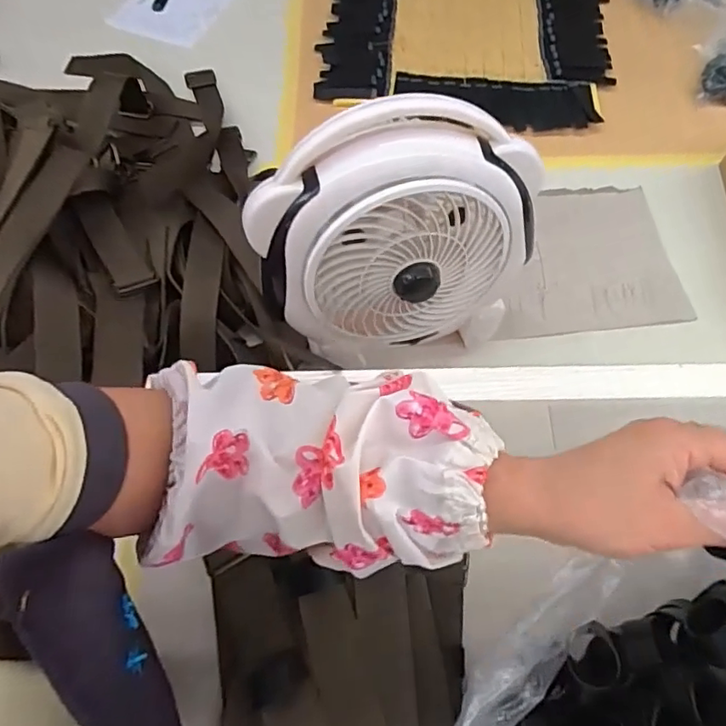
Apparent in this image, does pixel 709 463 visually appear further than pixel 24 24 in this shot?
No

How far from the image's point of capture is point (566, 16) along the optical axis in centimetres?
84.5

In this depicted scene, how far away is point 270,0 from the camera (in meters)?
0.85

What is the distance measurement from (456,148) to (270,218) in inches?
6.05

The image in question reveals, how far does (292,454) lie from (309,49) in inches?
30.19

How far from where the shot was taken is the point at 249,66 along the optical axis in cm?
84.5

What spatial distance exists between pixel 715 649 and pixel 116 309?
54.5cm

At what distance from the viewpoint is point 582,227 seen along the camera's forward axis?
657mm

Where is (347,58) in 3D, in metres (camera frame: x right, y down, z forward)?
(-0.022, -0.468, 0.806)

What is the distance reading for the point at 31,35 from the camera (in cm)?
108.3

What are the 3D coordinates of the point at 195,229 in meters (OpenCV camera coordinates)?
(-0.175, -0.145, 0.594)

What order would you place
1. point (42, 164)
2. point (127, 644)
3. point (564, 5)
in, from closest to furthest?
1. point (127, 644)
2. point (42, 164)
3. point (564, 5)

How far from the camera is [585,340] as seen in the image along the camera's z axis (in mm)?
591

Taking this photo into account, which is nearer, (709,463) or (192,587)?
(709,463)

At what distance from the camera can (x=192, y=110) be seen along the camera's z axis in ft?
2.45

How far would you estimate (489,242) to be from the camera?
0.47 meters

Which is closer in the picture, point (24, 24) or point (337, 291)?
point (337, 291)

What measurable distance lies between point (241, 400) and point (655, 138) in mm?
743

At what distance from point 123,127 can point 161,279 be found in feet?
1.02

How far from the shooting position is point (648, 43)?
821 mm

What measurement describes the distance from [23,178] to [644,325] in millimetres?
670

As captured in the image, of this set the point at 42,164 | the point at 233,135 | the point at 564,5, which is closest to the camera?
the point at 42,164

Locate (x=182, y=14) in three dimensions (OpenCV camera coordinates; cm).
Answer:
(-28.6, -56.1, 86.7)
